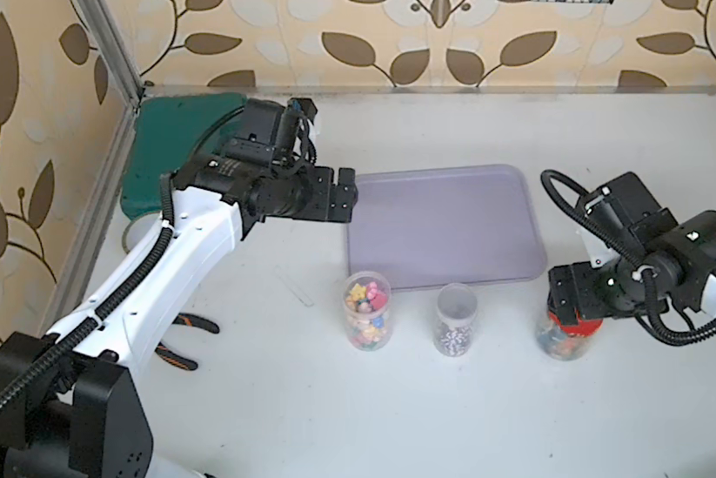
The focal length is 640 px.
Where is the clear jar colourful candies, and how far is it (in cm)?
(367, 294), 86.7 cm
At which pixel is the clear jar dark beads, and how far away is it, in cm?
(455, 309), 86.5 cm
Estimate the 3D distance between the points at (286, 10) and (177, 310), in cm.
70.9
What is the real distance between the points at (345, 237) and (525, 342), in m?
0.31
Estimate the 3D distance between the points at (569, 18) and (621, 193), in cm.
58.1
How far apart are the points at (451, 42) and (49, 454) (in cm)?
91.4
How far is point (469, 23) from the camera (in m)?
1.14
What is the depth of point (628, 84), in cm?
125.3
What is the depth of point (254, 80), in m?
1.25
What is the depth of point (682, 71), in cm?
123.2
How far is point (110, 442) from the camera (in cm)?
42.4
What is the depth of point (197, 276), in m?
0.54
